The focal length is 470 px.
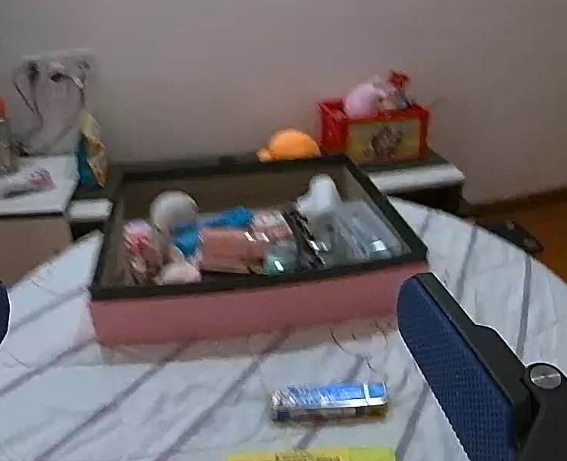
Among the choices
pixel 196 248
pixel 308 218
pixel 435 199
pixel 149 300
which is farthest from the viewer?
pixel 435 199

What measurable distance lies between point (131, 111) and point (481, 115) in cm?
131.2

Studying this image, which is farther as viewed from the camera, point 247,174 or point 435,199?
point 435,199

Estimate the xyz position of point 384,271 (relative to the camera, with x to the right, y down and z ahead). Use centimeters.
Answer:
(8.2, 3.5, 37.7)

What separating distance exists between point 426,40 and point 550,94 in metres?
0.71

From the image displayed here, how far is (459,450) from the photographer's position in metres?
0.27

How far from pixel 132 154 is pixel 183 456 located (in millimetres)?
1346

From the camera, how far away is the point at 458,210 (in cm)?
141.8

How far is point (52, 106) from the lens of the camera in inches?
52.15

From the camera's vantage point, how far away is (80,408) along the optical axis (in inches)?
11.57

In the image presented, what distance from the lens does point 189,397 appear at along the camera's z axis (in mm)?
316

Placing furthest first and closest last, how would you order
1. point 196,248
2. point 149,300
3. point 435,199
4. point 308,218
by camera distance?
point 435,199
point 308,218
point 196,248
point 149,300

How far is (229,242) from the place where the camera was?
1.175 ft

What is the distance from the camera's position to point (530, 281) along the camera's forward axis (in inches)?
16.38

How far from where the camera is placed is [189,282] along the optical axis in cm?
34.6

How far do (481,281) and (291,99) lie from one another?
3.937 feet

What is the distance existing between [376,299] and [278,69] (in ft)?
3.98

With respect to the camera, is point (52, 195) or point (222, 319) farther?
point (52, 195)

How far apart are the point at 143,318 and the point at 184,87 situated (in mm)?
1198

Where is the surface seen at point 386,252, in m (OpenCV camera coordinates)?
(0.083, 0.020, 0.376)

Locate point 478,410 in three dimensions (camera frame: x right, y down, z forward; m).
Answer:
(0.038, 0.035, 0.080)

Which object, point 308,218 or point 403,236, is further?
point 308,218

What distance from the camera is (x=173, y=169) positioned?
1.761 ft
